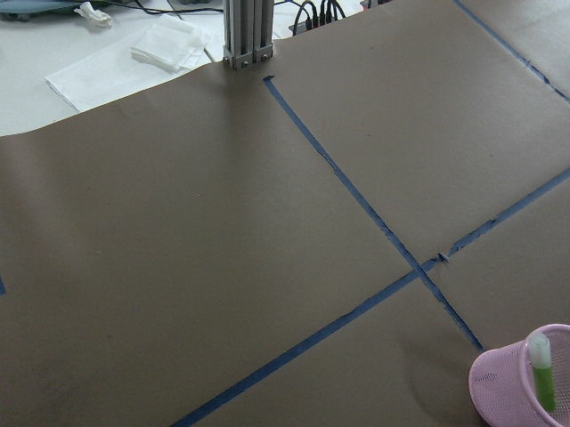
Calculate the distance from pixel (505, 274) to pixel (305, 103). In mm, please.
I'd say 339 mm.
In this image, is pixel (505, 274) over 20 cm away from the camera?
yes
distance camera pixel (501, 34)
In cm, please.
I'd say 69.8 cm.
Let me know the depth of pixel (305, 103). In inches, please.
The depth is 23.0 in.
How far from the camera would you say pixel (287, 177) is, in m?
Depth: 0.523 m.
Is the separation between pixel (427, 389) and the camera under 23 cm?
no
